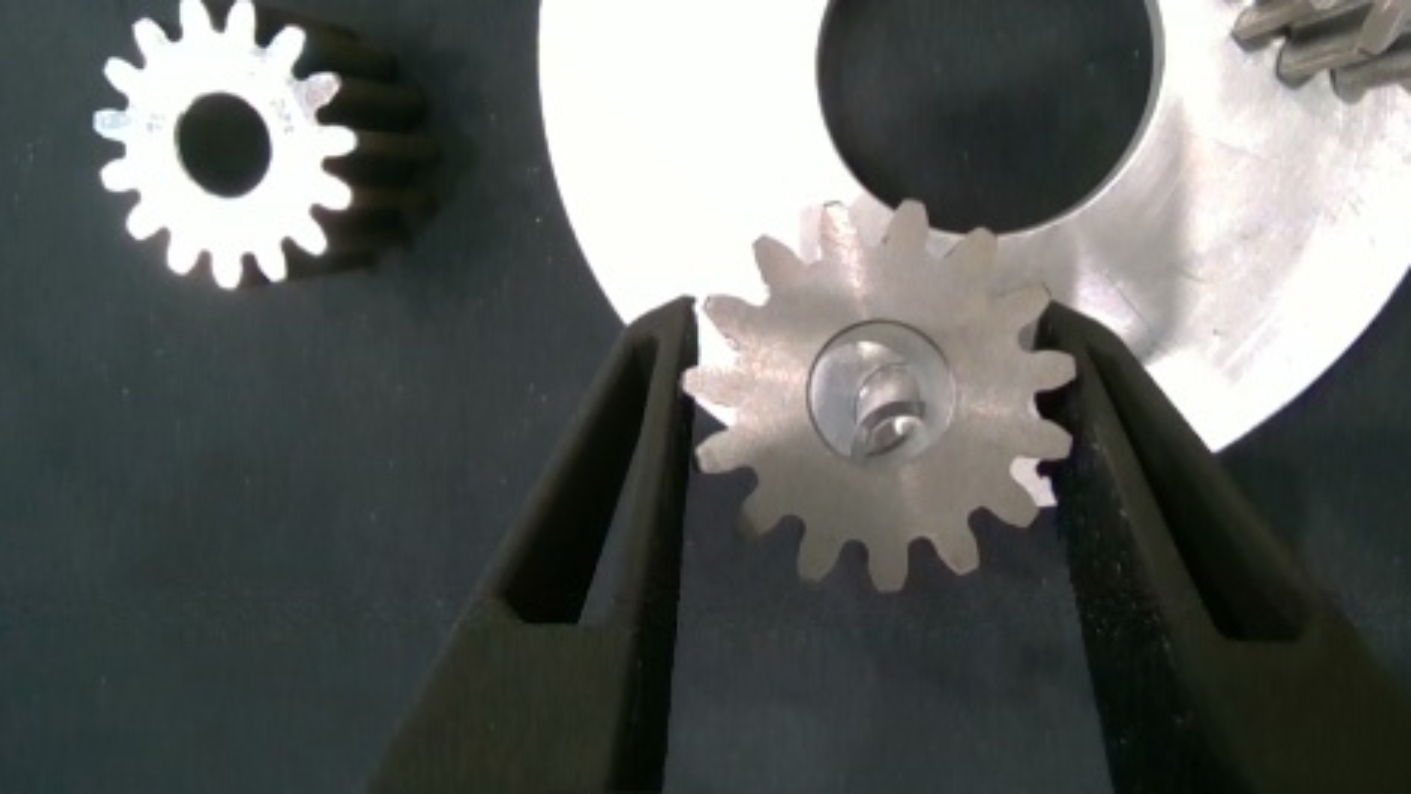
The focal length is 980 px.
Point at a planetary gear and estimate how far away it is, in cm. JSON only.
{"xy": [265, 127], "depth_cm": 14.8}
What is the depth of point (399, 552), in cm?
17.8
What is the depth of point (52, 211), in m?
0.174
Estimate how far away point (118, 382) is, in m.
0.179
